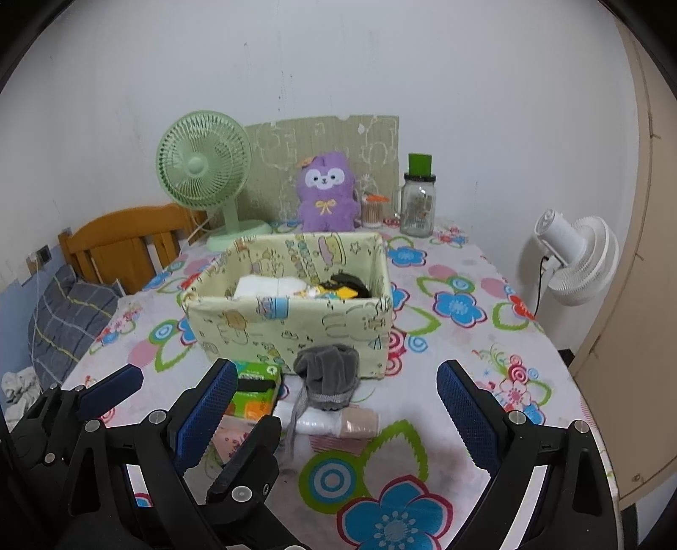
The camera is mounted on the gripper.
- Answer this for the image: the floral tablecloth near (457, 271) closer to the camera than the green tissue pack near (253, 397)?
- No
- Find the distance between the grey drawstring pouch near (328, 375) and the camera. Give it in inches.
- Around 8.0 in
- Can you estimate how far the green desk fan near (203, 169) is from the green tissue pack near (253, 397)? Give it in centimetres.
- Around 42.9 cm
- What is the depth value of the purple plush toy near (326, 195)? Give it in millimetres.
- Around 545 mm
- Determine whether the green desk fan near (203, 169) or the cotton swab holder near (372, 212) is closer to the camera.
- The green desk fan
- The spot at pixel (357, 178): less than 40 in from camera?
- Yes
